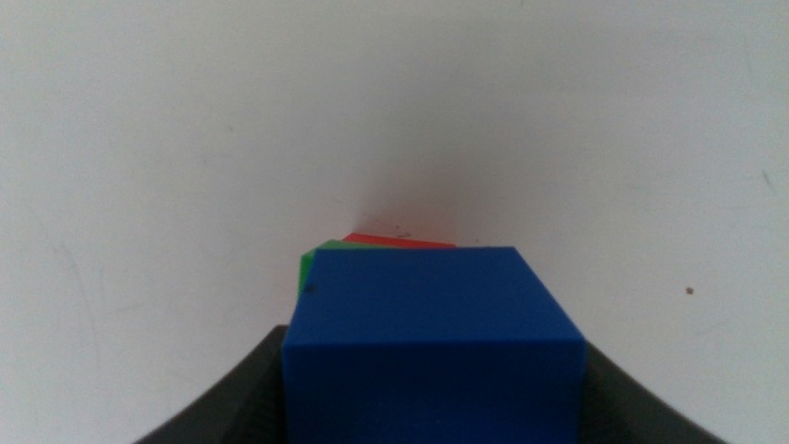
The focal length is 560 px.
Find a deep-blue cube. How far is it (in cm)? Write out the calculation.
Pixel: (434, 349)
Opposite edges: (284, 346), (584, 344)
Span in the image = sqrt((584 - 284)^2 + (346 - 344)^2) = 300 px
Physical span: about 5.2 cm
Distance from the camera = focal length * physical span / span in the image = 560 * 5.2 / 300 = 9.7 cm
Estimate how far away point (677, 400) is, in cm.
25.4
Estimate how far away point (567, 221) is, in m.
0.247
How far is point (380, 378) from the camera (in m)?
0.097
